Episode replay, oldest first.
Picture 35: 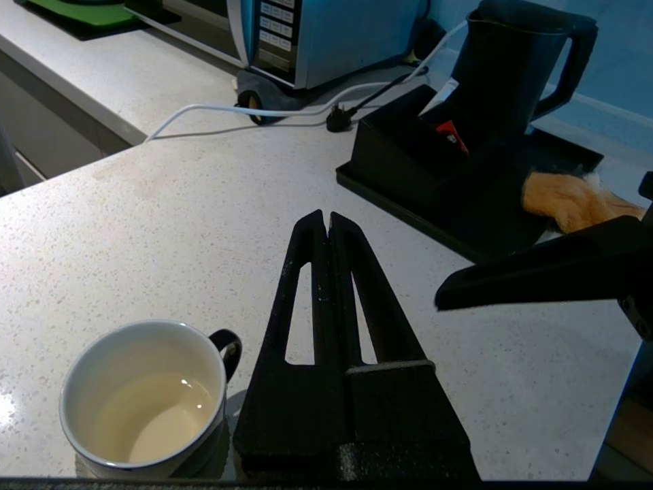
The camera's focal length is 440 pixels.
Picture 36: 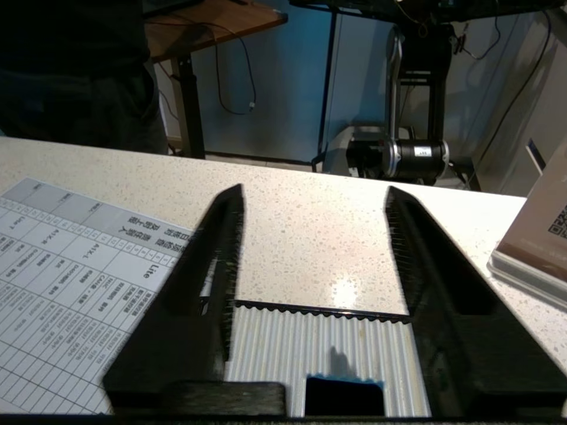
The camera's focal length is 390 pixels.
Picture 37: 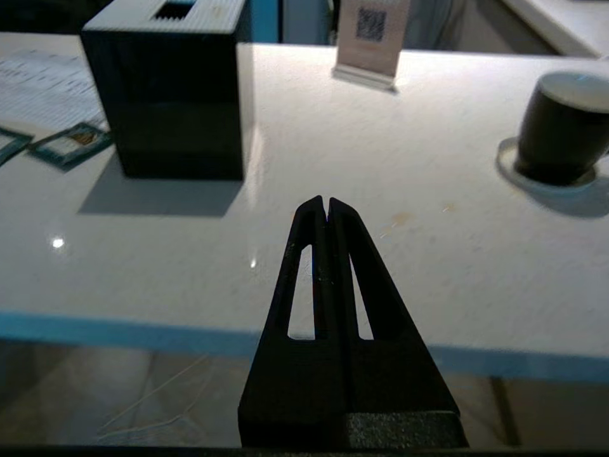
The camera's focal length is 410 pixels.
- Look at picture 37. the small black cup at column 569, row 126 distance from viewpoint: 40.1cm
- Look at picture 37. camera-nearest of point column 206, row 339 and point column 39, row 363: point column 206, row 339
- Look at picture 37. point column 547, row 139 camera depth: 42.2cm
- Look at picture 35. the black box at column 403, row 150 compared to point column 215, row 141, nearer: the black box at column 403, row 150
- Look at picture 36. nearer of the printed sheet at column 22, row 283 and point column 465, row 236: the printed sheet at column 22, row 283
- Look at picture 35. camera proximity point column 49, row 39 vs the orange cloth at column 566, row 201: the orange cloth at column 566, row 201
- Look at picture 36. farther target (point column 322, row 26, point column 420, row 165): point column 322, row 26
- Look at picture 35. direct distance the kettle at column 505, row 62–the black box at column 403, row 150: 20.6cm
